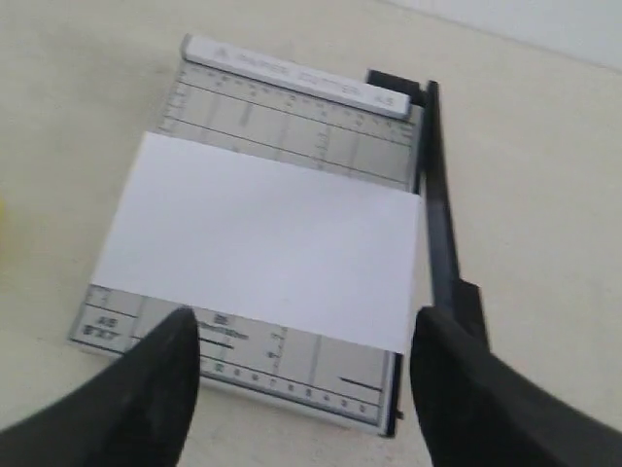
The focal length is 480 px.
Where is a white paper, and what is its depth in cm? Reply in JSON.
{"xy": [224, 231], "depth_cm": 29.5}
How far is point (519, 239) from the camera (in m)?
0.364
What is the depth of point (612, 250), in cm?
37.0
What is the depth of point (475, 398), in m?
0.082
